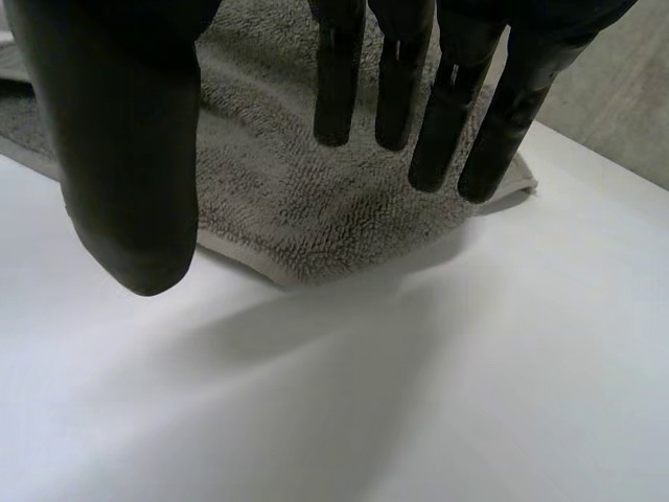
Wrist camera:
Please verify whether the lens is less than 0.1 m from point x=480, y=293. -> no
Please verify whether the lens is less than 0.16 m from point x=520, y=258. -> no
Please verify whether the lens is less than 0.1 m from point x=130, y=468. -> no
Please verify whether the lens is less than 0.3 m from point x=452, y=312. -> yes
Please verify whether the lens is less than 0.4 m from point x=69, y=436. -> yes
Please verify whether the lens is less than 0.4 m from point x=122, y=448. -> yes
